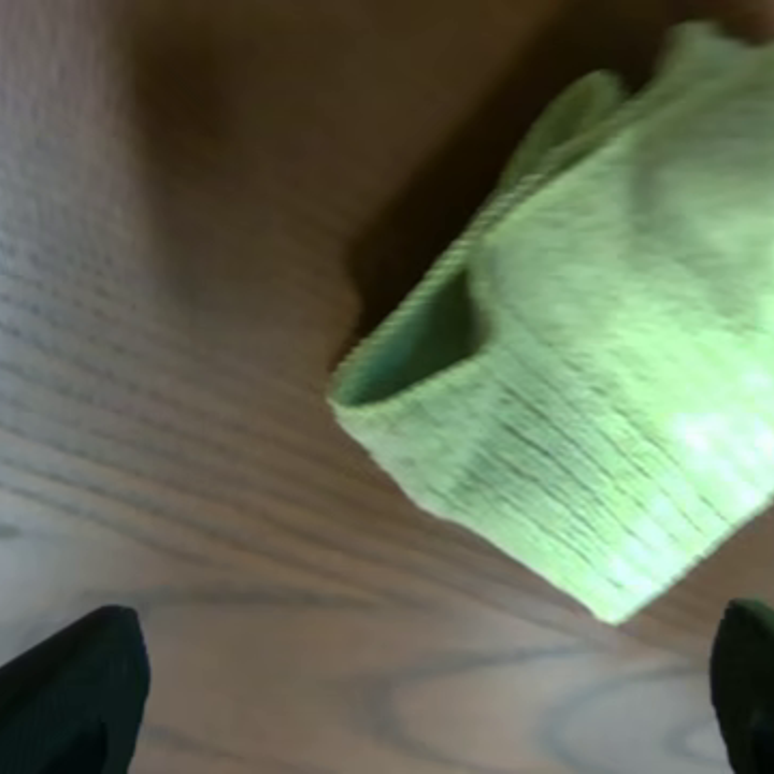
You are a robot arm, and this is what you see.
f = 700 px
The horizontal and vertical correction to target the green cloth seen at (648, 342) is six centimetres right and one centimetre up.
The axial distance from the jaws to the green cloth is nine centimetres.
